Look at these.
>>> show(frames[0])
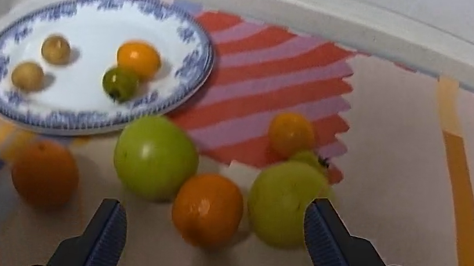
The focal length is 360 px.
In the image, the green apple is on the left.
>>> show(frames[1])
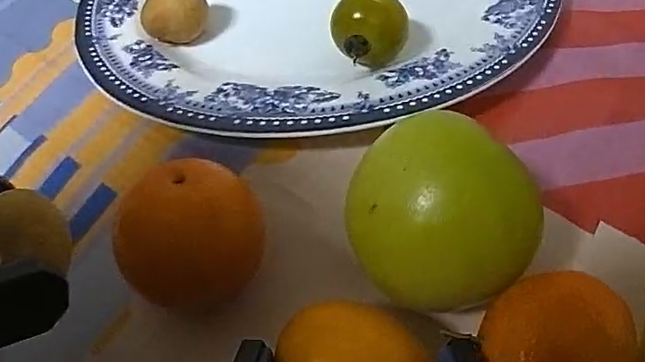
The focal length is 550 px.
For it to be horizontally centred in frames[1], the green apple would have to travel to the left.
